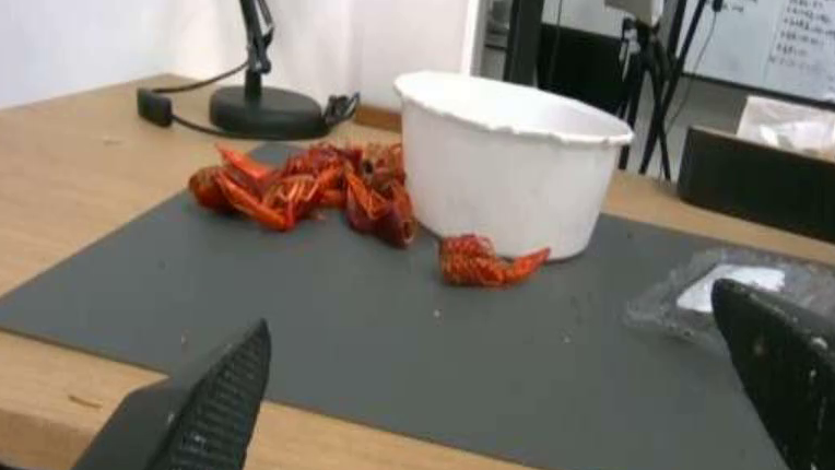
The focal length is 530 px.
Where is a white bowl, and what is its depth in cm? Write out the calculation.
Position in the image: (507, 163)
Edges: (403, 137), (603, 197)
Size in pixels = sqrt((603 - 403)^2 + (197 - 137)^2) = 209 px
Physical size ≈ 18.1 cm
Depth = focal length * physical size / size in pixels = 530 * 18.1 / 209 = 45.9 cm
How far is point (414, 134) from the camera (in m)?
0.462
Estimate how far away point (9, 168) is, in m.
0.465
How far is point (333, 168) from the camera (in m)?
0.496
